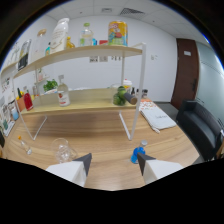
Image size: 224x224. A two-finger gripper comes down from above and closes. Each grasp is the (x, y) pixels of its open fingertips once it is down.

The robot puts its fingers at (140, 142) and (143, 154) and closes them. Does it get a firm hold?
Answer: No

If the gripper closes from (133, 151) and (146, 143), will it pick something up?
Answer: Yes

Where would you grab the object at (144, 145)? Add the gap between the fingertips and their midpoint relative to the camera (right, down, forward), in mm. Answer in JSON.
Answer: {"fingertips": [[134, 153], [147, 144]], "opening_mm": 58, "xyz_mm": [86, 105, 230]}

